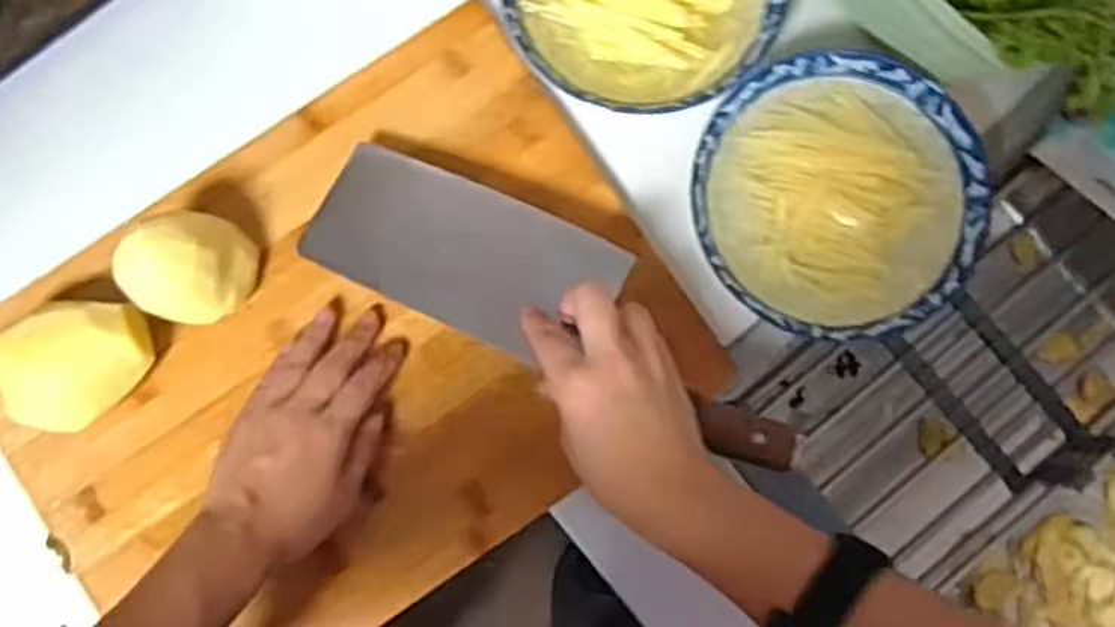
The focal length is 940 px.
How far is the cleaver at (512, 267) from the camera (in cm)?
55.1
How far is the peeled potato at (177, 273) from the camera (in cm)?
56.3
